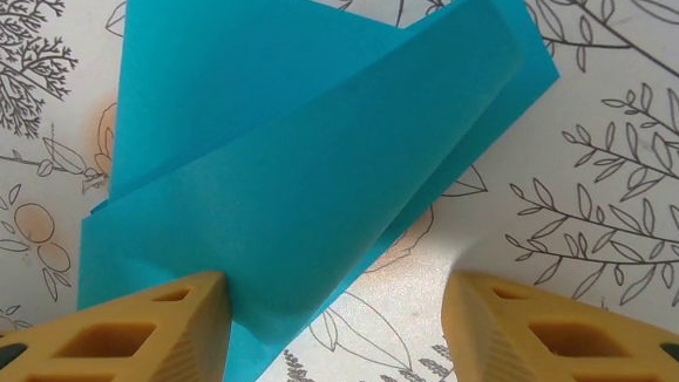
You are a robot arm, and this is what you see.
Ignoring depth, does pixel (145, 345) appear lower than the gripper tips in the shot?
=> Yes.
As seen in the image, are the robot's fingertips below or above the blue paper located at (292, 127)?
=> Below.
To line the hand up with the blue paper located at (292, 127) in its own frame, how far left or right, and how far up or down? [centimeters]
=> 0.9 centimeters left, 3.5 centimeters up.
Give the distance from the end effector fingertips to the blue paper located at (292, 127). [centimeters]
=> 3.7 centimeters.
